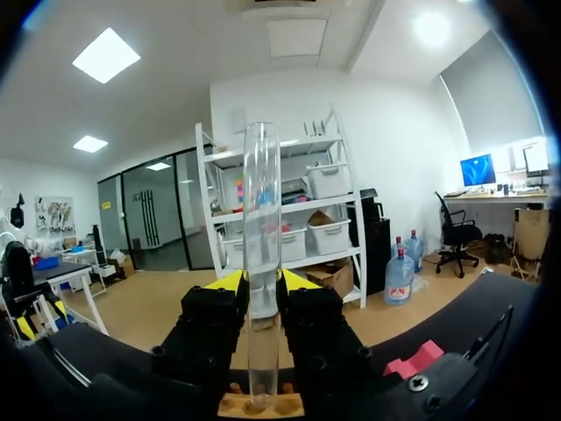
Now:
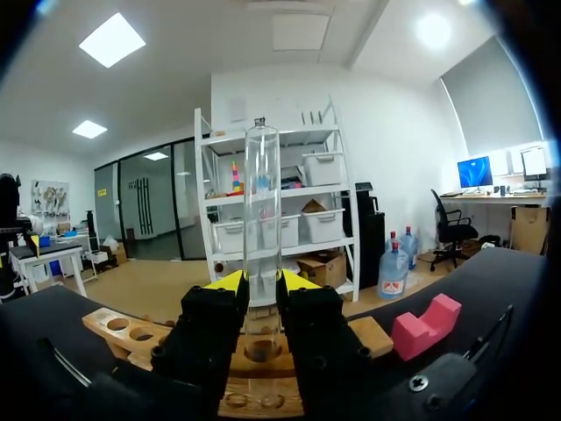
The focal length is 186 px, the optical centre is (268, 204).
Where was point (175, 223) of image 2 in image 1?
[181, 233]
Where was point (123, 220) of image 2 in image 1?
[128, 232]
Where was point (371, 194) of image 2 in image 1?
[376, 200]
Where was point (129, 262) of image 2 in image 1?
[137, 274]
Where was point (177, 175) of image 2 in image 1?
[180, 184]
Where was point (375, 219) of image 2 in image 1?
[380, 226]
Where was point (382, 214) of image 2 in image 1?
[387, 220]
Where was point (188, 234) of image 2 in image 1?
[195, 243]
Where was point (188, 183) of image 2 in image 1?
[191, 192]
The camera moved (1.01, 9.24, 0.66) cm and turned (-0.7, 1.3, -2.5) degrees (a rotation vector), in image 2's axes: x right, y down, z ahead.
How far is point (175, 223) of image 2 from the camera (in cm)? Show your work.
In image 1: (181, 233)
Lens distortion: too large to triangulate
Estimated depth ≈ 313.1 cm
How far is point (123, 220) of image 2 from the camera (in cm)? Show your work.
In image 1: (128, 232)
Lens distortion: too large to triangulate
Estimated depth ≈ 315.5 cm
